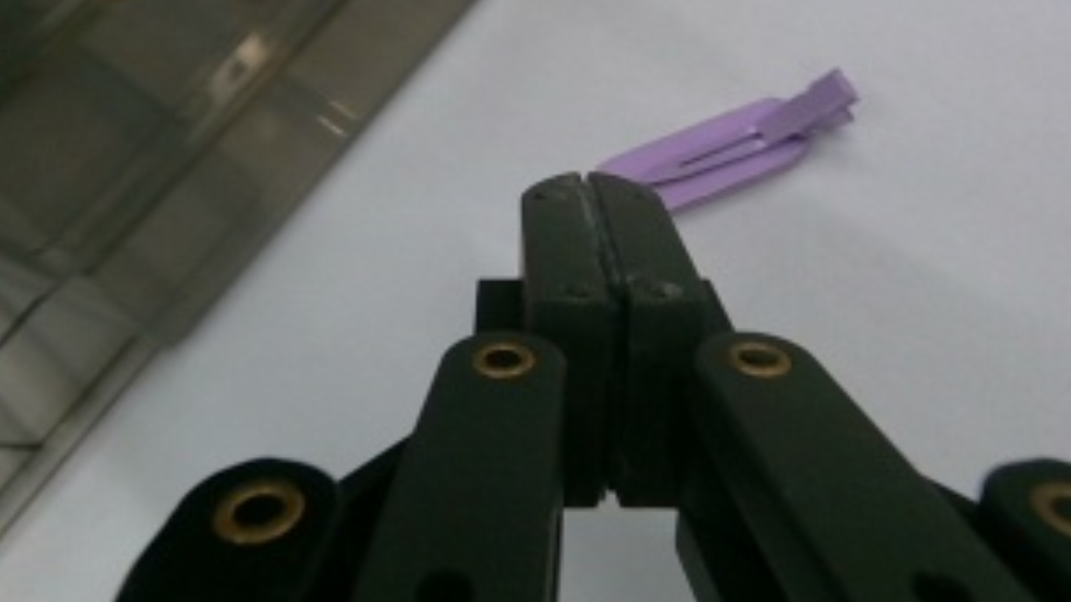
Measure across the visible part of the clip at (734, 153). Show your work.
Physical span ≈ 1.5 cm
Edges: (720, 117), (746, 182)
Span in the image = sqrt((746 - 720)^2 + (182 - 117)^2) = 70 px
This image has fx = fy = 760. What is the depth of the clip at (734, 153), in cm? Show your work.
Depth = focal length * physical span / span in the image = 760 * 1.5 / 70 = 16.3 cm
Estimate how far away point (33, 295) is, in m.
0.160
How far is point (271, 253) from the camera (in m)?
0.158
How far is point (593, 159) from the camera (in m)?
0.159
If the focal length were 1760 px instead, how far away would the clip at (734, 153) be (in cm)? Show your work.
Depth = focal length * physical span / span in the image = 1760 * 1.5 / 70 = 37.7 cm
